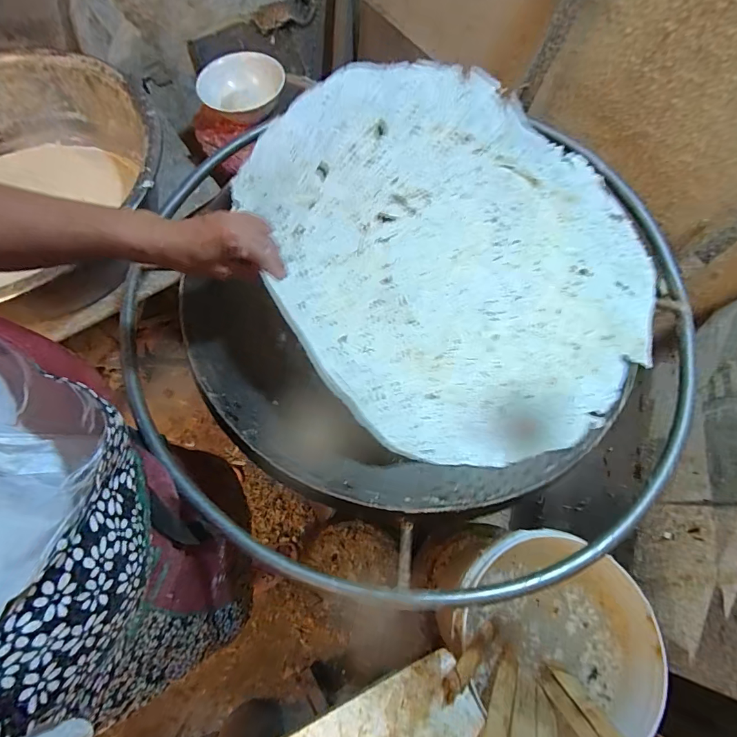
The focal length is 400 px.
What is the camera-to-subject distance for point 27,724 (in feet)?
0.626

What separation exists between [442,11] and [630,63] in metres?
0.618

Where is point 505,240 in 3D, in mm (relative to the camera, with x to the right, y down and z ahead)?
(205, -192, 606)

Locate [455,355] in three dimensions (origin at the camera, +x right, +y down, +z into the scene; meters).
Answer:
(0.113, -0.016, 0.529)

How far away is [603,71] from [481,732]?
104.5 cm

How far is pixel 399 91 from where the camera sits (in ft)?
2.091

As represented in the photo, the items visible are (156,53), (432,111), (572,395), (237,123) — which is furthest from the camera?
(156,53)

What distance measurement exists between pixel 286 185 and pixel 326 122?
122 millimetres

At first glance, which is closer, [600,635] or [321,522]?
[600,635]

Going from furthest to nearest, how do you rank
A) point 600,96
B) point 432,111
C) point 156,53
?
point 156,53, point 600,96, point 432,111

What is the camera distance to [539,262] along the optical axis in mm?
589

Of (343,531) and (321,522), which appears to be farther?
(321,522)

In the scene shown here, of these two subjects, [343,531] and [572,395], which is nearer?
[572,395]

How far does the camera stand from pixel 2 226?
35.1 centimetres

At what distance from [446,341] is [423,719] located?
0.492m

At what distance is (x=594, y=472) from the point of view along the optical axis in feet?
3.001

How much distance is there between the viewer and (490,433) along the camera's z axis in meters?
0.494

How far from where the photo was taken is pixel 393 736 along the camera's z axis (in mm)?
517

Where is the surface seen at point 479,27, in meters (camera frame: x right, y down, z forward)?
(0.291, -0.891, 1.058)

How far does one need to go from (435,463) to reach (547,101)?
77.3 cm

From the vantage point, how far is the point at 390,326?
1.749 feet

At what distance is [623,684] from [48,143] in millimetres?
1520

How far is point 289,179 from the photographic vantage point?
0.581 meters
